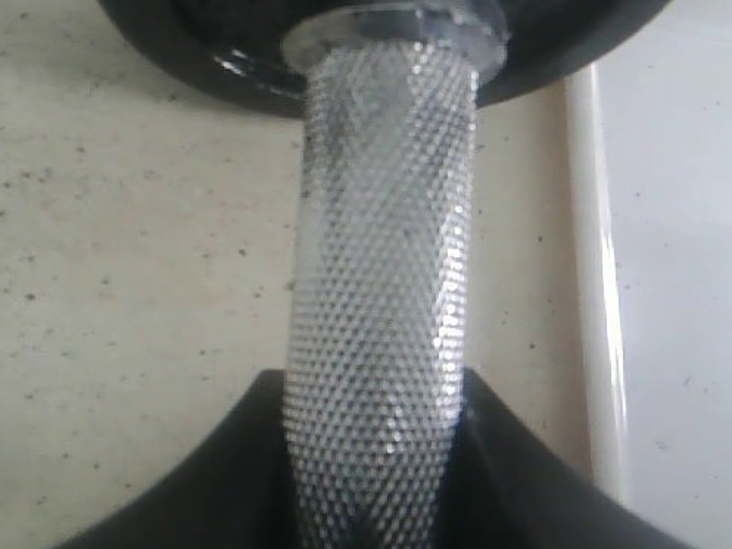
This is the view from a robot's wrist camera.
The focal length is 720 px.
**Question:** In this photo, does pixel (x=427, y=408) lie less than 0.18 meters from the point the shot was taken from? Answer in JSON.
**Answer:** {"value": true}

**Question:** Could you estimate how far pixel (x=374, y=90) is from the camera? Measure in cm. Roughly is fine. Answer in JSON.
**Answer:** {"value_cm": 9}

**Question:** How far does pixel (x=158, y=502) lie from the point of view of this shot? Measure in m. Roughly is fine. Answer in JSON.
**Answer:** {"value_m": 0.08}

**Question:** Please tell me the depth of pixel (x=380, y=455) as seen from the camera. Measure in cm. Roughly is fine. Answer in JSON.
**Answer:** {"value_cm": 9}

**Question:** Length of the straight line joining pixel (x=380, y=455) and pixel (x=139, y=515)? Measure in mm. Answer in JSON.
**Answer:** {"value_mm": 28}

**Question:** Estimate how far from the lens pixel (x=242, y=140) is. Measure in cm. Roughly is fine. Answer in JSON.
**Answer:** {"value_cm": 17}

